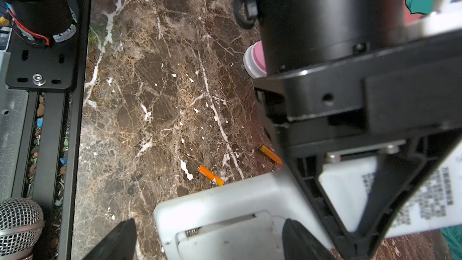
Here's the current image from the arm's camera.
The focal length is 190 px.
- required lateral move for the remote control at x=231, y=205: right
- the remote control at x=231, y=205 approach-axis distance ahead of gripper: 17 millimeters
